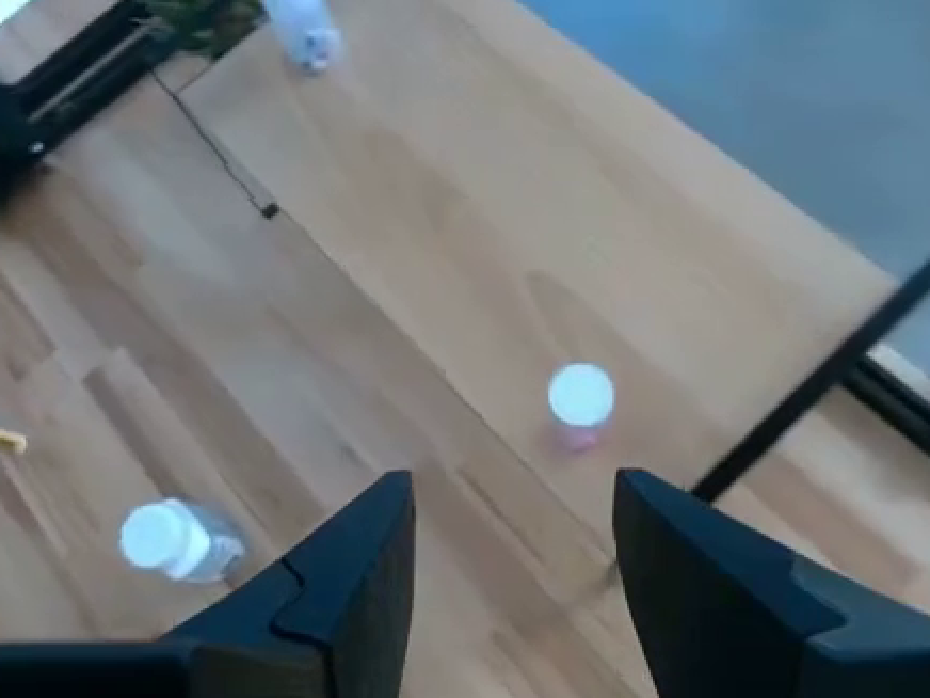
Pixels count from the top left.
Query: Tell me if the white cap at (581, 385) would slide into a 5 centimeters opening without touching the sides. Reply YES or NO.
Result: YES
